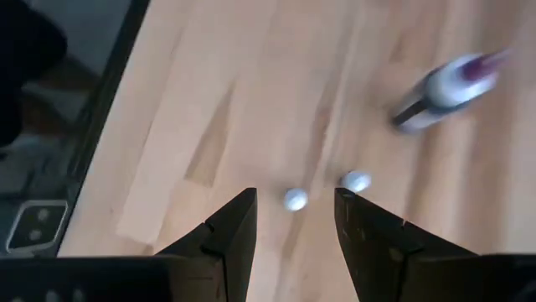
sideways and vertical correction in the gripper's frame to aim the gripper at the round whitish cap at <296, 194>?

Right 10mm / down 54mm.

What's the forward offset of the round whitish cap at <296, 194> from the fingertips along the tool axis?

100mm.

